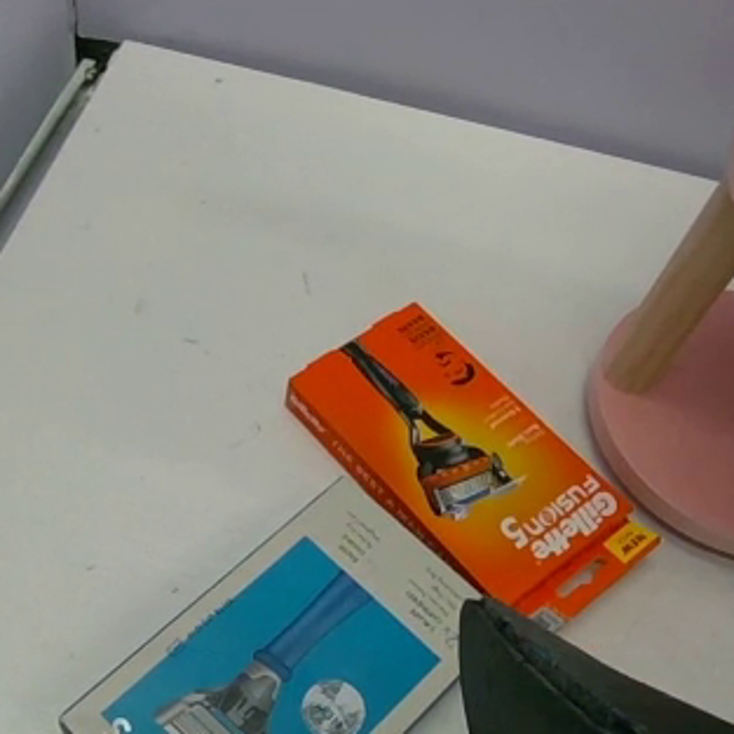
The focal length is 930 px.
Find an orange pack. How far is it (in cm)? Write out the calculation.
Position in the image: (427, 430)
Edge pixels: (341, 348), (601, 592)
Size in the image = sqrt((601 - 341)**2 + (592 - 348)**2) = 357 px
Actual size ~ 19.3 cm
Depth = focal length * actual size / size in the image = 930 * 19.3 / 357 = 50.3 cm
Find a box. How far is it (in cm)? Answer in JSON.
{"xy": [245, 718], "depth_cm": 41.4}
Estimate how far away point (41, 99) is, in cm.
67.6
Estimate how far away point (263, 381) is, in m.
0.55
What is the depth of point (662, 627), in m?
0.48
